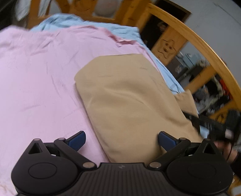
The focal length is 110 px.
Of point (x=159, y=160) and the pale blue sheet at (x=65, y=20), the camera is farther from the pale blue sheet at (x=65, y=20).
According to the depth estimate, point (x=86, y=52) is 31 cm from the camera.
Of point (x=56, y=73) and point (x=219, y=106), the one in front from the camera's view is point (x=56, y=73).
